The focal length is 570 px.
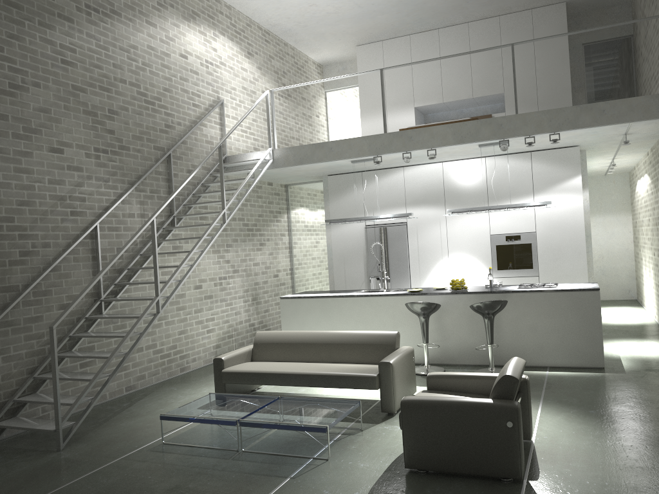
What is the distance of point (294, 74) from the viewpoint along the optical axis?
39.7 feet

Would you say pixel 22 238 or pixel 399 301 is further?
pixel 399 301

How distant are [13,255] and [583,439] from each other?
18.4ft

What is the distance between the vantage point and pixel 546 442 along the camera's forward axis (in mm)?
4586

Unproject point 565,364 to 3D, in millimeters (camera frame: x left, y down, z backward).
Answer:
(-2926, 1457, -7079)

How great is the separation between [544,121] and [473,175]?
1.97 m

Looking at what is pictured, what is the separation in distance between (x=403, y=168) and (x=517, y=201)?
6.43 ft

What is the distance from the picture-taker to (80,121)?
673 centimetres

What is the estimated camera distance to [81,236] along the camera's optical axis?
6.57m

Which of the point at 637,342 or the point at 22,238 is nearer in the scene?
the point at 22,238

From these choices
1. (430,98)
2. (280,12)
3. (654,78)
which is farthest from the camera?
(430,98)

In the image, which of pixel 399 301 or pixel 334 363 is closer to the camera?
pixel 334 363

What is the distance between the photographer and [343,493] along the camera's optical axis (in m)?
3.88

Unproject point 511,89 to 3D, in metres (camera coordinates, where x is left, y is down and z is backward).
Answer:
(-3.54, -3.07, -11.09)

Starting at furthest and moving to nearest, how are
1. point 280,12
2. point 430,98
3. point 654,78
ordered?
1. point 430,98
2. point 280,12
3. point 654,78

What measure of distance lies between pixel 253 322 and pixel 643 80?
26.1ft

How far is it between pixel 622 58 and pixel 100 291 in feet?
33.9

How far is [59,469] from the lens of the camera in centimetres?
468

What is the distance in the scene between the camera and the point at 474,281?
9.37 metres

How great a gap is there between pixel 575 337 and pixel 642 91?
556cm

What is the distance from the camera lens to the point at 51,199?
6297 mm

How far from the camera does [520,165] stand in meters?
9.04

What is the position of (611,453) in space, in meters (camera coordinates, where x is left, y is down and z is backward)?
(-2.11, 1.55, -4.28)
